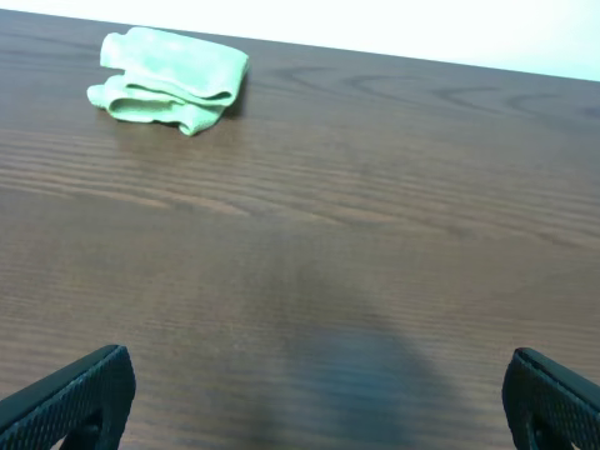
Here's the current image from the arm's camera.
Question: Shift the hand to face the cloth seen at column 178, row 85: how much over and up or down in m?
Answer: Left by 0.127 metres; up by 0.024 metres.

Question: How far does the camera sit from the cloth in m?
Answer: 0.372 metres.

